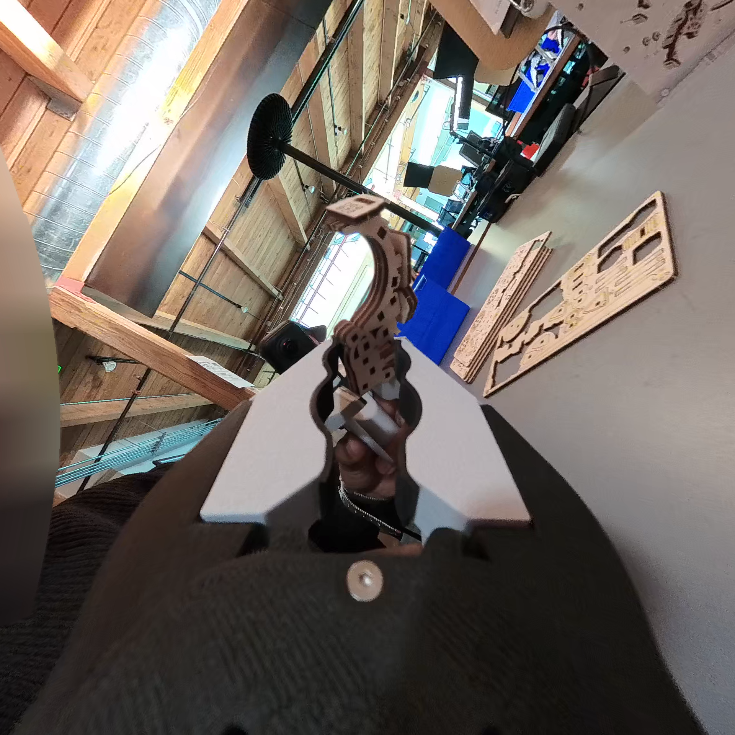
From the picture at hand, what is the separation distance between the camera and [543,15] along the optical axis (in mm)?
282

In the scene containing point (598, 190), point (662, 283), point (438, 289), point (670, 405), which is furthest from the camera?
point (438, 289)

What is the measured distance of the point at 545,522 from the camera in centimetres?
6.2

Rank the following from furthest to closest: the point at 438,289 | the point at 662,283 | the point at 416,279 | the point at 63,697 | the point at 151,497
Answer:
1. the point at 416,279
2. the point at 438,289
3. the point at 662,283
4. the point at 151,497
5. the point at 63,697

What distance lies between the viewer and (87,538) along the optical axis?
0.23 m

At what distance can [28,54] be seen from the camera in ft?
5.21

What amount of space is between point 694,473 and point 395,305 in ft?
0.39

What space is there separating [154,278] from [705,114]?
9.227ft

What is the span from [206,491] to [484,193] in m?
0.88

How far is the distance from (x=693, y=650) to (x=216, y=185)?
2964 mm

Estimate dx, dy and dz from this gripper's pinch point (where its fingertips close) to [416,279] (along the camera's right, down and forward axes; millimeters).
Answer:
(151, -256, 792)

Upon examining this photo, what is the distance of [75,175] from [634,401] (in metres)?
2.46

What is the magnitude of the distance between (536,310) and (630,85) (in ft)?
1.03

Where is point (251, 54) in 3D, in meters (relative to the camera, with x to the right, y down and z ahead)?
(-0.869, -2.351, 2.313)

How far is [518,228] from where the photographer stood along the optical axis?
1.692 feet

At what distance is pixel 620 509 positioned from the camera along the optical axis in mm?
120

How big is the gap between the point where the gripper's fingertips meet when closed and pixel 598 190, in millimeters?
301

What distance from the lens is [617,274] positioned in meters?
0.19

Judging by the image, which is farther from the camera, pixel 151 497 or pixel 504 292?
pixel 504 292

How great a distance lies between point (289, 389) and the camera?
99 millimetres

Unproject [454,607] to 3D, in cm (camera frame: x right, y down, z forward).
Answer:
(1.3, 3.6, 4.7)

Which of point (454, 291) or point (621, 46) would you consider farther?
point (454, 291)

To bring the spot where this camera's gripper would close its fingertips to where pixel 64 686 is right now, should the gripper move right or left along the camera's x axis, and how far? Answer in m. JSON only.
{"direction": "left", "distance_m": 0.042}

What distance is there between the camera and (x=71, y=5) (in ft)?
6.11

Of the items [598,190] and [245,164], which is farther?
[245,164]

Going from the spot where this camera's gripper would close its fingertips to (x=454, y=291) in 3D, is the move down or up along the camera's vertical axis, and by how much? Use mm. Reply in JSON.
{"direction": "up", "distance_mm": 190}

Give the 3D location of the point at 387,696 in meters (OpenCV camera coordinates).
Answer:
(0.003, 0.042, 0.039)
